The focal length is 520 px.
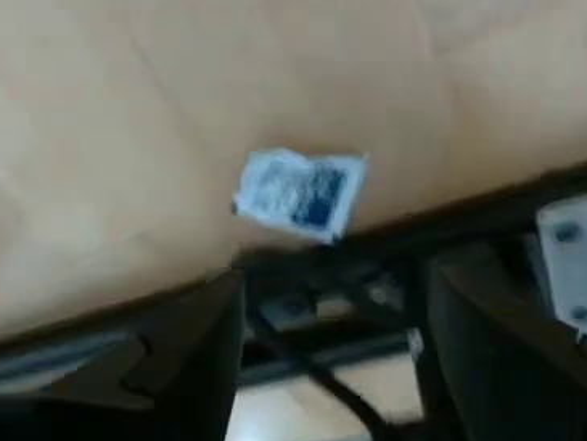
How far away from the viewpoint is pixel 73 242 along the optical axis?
0.808 feet

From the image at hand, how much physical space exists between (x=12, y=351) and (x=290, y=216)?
0.19 m

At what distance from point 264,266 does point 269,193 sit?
4.4cm

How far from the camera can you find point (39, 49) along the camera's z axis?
0.18 metres

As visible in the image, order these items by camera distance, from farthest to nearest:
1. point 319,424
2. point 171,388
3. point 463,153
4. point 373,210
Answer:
point 319,424 > point 373,210 > point 463,153 > point 171,388

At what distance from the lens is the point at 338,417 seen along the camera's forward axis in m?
0.33

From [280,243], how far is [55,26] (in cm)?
12.8

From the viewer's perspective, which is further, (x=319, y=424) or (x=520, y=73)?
(x=319, y=424)

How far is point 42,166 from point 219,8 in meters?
0.10

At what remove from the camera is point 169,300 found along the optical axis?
0.880 ft

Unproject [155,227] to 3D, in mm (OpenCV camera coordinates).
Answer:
(-64, 3, 238)

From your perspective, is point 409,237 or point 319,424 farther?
point 319,424

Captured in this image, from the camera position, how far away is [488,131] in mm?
200

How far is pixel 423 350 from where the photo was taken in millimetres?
205

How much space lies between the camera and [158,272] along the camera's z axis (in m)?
0.26

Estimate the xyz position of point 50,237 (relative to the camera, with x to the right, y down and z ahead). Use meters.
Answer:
(-0.115, 0.008, 0.244)

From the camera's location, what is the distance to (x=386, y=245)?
22.6 cm

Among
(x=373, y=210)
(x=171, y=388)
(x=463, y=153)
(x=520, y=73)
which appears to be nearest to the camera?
(x=171, y=388)

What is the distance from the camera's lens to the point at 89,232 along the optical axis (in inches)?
9.53

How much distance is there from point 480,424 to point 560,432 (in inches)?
0.86

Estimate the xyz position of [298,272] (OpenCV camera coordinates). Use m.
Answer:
(0.002, 0.024, 0.241)

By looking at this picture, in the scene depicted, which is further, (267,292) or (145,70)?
(267,292)

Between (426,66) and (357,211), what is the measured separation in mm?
71
